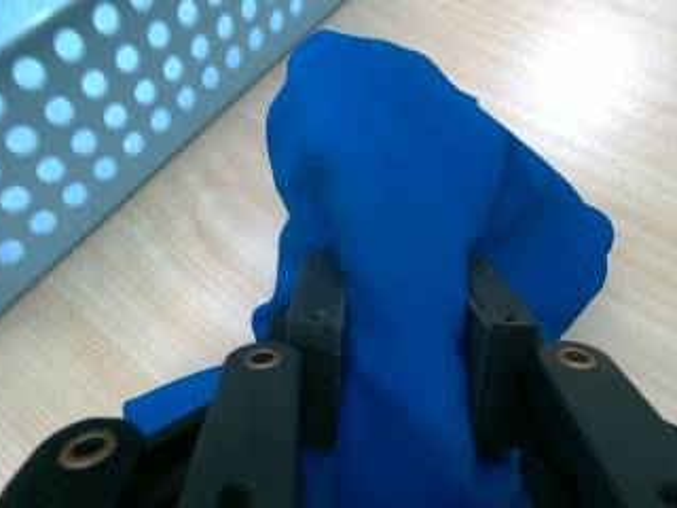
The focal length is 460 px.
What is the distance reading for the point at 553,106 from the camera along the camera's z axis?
0.212m

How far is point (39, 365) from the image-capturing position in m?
0.171

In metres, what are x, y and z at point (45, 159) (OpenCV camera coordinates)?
(-0.100, -0.032, 0.158)

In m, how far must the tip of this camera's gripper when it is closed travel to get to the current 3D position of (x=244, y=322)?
0.080

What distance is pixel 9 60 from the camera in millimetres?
131

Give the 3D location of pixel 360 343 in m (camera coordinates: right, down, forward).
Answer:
(0.004, 0.015, 0.077)

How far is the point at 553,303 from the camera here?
10.7cm

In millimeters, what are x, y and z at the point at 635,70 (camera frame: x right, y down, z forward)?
(145, -89, 219)

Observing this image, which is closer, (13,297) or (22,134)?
(22,134)

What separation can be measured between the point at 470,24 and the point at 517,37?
0.082ft

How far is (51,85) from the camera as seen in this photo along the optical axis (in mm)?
145

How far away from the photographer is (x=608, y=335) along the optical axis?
16.2 cm

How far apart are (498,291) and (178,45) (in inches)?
6.22

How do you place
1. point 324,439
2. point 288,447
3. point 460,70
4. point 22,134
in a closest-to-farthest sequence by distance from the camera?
point 288,447 → point 324,439 → point 22,134 → point 460,70

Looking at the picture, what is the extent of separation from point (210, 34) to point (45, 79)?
6.9 cm

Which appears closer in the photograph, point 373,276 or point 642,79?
point 373,276

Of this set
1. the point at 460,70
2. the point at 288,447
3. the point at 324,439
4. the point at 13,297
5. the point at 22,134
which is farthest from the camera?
the point at 460,70

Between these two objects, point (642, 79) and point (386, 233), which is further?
point (642, 79)

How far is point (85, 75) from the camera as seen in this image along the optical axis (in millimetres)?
152

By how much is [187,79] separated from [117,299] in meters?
0.093

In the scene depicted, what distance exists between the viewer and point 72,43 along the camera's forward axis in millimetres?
143

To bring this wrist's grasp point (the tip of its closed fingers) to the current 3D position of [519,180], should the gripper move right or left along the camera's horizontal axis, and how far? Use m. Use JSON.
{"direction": "right", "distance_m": 0.031}

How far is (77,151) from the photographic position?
16.6 centimetres

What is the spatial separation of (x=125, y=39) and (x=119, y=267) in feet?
0.281

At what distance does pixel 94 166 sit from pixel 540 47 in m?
0.215

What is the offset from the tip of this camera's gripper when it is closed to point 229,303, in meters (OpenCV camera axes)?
(-0.053, 0.013, 0.065)

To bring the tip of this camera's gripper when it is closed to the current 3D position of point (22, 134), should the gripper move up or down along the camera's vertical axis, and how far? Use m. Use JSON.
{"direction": "up", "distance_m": 0.044}
